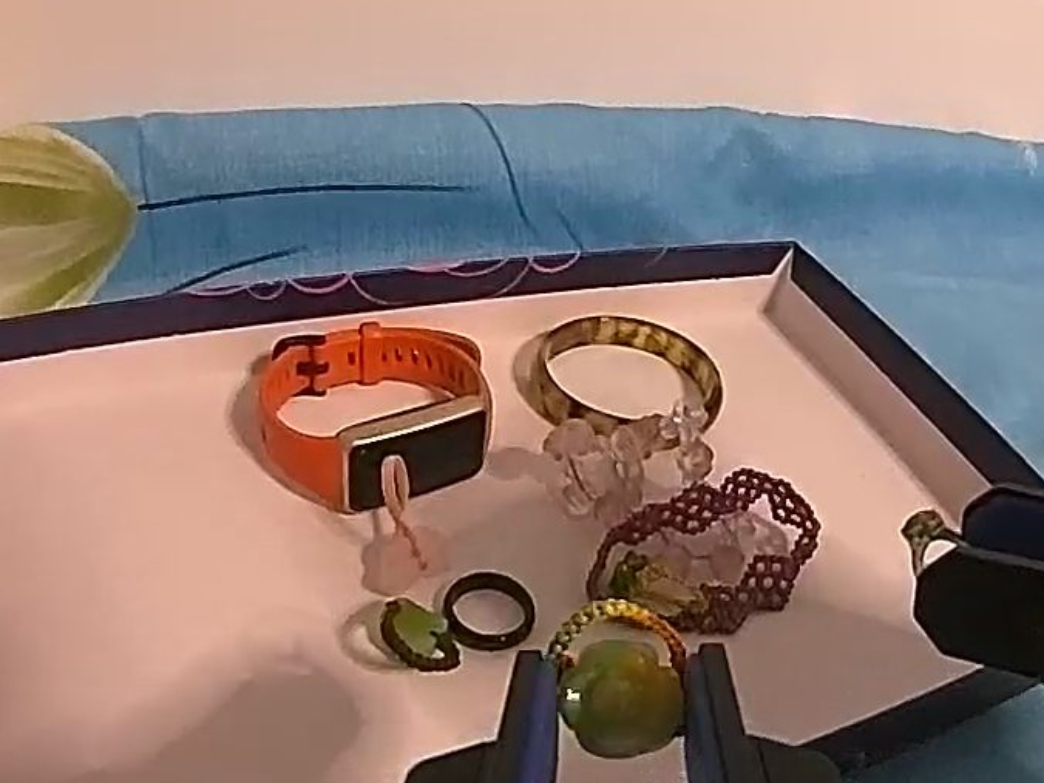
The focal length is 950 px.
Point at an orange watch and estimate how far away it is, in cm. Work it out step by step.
Position in the image: (437, 439)
Opposite edges: (263, 437), (488, 393)
Span in pixels = sqrt((488 - 263)**2 + (437 - 393)**2) = 229 px
Actual span ~ 6.1 cm
Distance from the camera = focal length * actual span / span in pixels = 950 * 6.1 / 229 = 25.3 cm
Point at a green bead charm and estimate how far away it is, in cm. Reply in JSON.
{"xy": [618, 691], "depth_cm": 12.2}
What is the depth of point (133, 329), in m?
0.256
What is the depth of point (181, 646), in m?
0.200
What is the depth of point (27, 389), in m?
0.243
